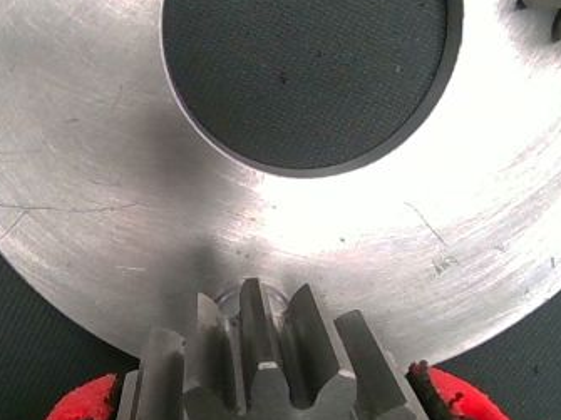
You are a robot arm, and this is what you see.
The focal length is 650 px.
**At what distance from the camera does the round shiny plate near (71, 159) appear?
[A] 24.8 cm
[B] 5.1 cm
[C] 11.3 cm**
C

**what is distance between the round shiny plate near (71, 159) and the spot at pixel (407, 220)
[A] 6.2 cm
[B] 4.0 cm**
A

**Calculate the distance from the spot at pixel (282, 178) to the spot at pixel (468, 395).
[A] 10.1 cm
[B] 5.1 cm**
B

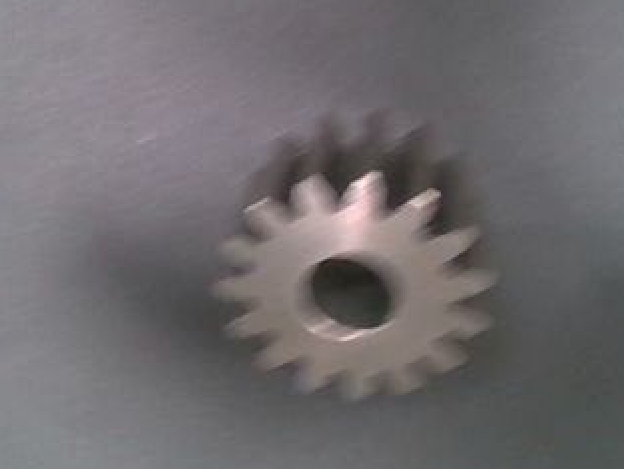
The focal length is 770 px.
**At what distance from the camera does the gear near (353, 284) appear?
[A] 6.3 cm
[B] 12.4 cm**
B

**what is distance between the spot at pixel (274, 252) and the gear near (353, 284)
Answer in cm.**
1.6 cm

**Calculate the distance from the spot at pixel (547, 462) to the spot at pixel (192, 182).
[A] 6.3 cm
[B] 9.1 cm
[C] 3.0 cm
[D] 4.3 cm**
B

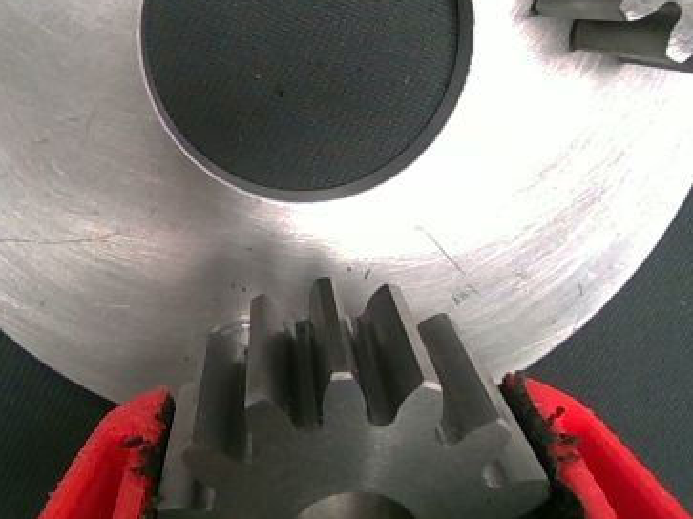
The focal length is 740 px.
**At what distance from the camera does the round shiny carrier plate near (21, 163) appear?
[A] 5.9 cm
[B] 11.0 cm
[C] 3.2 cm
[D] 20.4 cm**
B

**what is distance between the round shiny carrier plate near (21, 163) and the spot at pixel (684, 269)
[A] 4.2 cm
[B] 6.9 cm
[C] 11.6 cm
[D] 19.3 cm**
C

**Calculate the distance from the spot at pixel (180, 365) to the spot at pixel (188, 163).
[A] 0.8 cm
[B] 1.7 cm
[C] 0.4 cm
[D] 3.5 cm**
D

